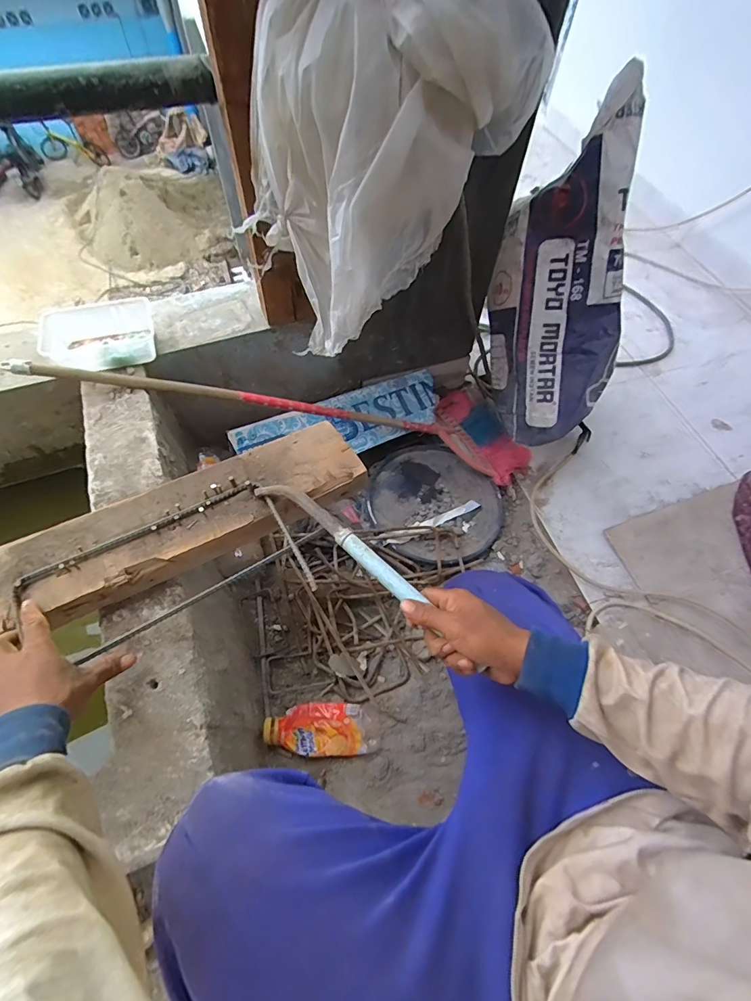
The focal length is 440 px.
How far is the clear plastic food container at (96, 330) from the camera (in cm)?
73.5
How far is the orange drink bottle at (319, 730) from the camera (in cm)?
71.8
